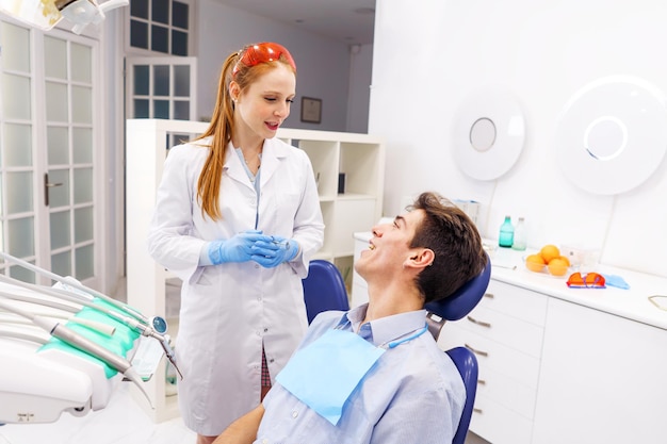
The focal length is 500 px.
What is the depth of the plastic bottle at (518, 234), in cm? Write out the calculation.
Opposite edges: (522, 217), (518, 250)
Physical size ≈ 16.6 cm
Size in pixels = √((522 − 518)² + (250 − 217)²) = 33 px
Depth = focal length × physical size ÷ size in pixels = 500 × 16.6 ÷ 33 = 251.5 cm
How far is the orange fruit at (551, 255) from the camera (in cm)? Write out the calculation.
Opposite edges: (541, 257), (558, 248)
Physical size ≈ 7.9 cm
Size in pixels = √((558 − 541)² + (257 − 248)²) = 19 px
Depth = focal length × physical size ÷ size in pixels = 500 × 7.9 ÷ 19 = 207.9 cm
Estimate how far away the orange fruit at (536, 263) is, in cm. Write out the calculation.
Opposite edges: (525, 264), (546, 264)
Physical size ≈ 8.5 cm
Size in pixels = 546 − 525 = 21 px
Depth = focal length × physical size ÷ size in pixels = 500 × 8.5 ÷ 21 = 202.4 cm
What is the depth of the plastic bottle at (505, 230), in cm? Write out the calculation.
Opposite edges: (507, 215), (505, 247)
Physical size ≈ 15.9 cm
Size in pixels = √((507 − 505)² + (247 − 215)²) = 32 px
Depth = focal length × physical size ÷ size in pixels = 500 × 15.9 ÷ 32 = 248.4 cm
